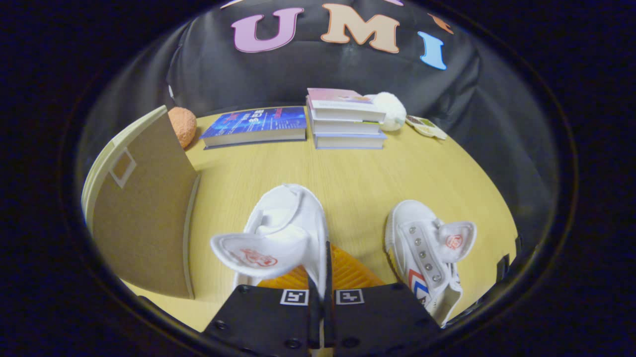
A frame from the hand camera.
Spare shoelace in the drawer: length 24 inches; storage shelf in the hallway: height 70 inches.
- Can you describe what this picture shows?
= A fisheye view shows a black gripper at a pair of white shoes, with books, a beige box-like object and round fuzzy items nearby, and colourful letters on a dark cloth behind.
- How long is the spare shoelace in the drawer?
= The spare shoelace is 24 inches long.
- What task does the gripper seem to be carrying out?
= Handling a white shoe
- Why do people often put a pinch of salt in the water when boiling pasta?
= They add salt to give the pasta more flavour.
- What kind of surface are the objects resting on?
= They are resting on a pale yellow wood-grain tabletop.
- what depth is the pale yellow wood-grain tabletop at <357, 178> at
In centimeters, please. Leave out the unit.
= 28.2
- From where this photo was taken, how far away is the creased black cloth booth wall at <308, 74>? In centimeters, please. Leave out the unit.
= 52.9
